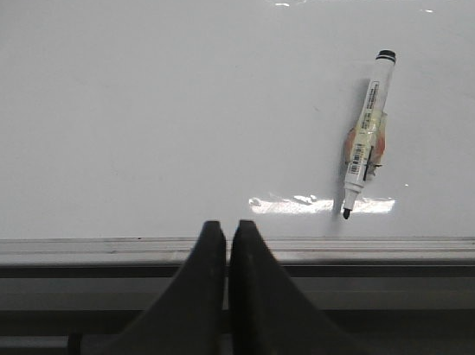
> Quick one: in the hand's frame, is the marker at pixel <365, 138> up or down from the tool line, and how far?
4.8 cm down
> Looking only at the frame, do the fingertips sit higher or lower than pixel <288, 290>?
Higher
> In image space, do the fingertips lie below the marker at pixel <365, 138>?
Yes
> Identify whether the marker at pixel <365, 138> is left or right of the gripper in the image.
Right
